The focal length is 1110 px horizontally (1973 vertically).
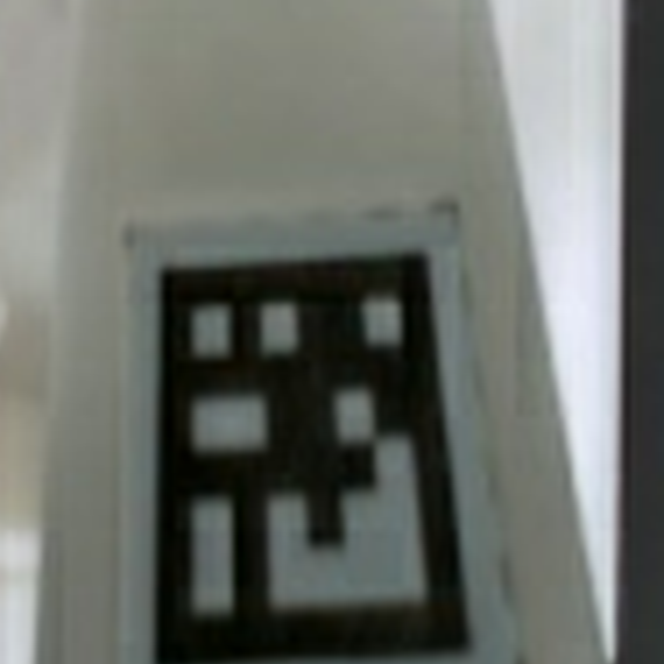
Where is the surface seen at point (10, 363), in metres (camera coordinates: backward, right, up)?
(-0.164, -0.048, -0.003)

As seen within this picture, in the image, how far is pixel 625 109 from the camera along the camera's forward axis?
16.8 centimetres

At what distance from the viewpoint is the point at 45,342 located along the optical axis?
164mm

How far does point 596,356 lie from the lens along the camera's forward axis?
14.4cm

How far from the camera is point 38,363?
0.540ft

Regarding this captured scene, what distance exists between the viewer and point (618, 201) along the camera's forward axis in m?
0.138

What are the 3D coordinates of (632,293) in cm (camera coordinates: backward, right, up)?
(-17.6, 4.6, 0.3)

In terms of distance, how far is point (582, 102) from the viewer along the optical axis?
5.27 inches

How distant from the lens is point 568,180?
137mm

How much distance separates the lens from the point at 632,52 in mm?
165

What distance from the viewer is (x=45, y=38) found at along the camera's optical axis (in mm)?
153
